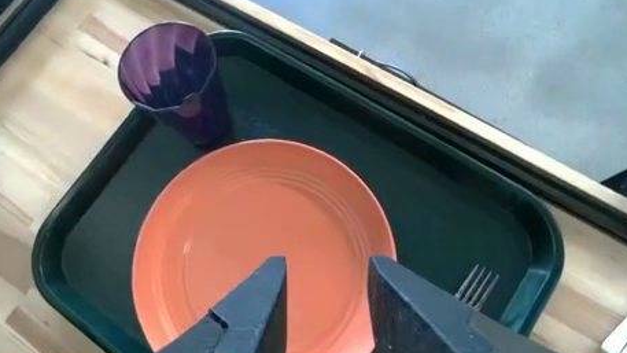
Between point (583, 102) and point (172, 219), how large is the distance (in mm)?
1336

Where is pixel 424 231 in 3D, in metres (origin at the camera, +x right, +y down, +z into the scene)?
(0.110, 0.055, 0.446)

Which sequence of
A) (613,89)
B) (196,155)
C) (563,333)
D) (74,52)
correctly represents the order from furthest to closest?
(613,89) > (74,52) > (196,155) > (563,333)

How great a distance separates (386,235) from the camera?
412 millimetres

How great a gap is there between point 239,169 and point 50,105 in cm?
25.8

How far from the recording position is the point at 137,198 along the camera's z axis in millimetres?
473

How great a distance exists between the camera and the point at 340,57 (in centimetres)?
50.1

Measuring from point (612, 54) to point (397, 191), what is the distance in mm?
1305

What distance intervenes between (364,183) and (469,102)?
1028 millimetres

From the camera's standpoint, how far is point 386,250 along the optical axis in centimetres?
41.2

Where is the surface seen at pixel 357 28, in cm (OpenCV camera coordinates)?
(14.1, -48.4, 148.9)

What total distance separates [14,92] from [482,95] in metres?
1.232

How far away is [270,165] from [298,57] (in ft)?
0.426

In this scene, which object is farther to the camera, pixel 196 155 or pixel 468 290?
pixel 196 155

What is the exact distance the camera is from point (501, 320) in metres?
0.416

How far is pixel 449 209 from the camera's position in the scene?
17.76 inches

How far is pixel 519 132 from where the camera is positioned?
1.337 m

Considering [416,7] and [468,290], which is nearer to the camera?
[468,290]

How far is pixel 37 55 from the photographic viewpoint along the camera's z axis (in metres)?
0.539

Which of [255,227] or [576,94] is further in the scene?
[576,94]

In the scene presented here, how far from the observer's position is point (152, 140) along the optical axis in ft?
1.617

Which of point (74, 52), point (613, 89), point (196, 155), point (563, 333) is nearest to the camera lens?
point (563, 333)

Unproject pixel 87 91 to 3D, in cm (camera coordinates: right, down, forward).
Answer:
(-27.0, -10.1, 51.9)
